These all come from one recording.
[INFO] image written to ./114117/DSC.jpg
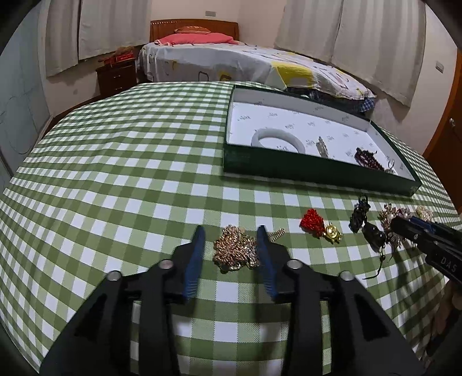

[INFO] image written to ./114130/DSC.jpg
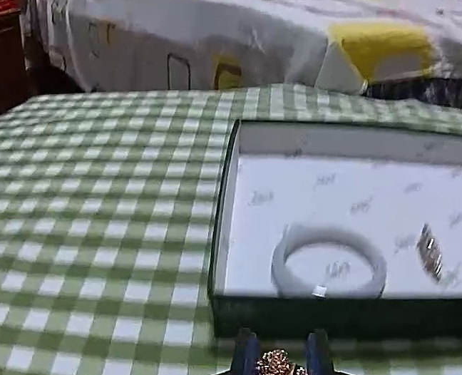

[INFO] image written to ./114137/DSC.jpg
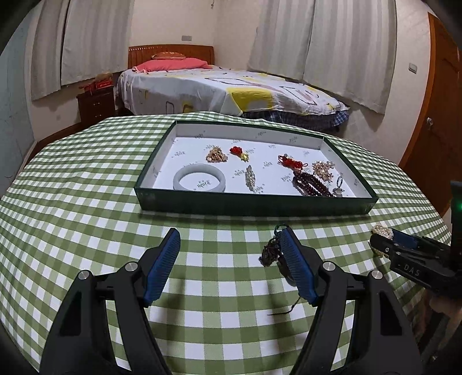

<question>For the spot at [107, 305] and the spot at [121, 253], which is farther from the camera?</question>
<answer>spot at [121, 253]</answer>
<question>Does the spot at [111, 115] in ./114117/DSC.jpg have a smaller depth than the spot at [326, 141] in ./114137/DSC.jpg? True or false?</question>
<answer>true</answer>
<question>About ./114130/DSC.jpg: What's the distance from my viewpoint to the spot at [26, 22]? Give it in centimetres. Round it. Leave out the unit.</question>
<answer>206</answer>
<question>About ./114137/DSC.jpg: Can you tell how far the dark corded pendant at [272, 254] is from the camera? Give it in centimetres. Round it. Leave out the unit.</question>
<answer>16</answer>
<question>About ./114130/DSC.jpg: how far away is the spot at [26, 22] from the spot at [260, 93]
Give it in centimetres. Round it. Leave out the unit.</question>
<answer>206</answer>
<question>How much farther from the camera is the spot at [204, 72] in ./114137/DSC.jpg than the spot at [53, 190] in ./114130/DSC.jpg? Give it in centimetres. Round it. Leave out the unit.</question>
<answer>85</answer>
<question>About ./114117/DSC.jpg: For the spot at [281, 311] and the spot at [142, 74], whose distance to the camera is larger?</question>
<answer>spot at [142, 74]</answer>
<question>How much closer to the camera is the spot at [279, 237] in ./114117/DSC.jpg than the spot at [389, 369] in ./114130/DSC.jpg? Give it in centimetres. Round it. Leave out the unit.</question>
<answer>6</answer>
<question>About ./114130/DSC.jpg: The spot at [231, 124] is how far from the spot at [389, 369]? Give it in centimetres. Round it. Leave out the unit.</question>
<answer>31</answer>
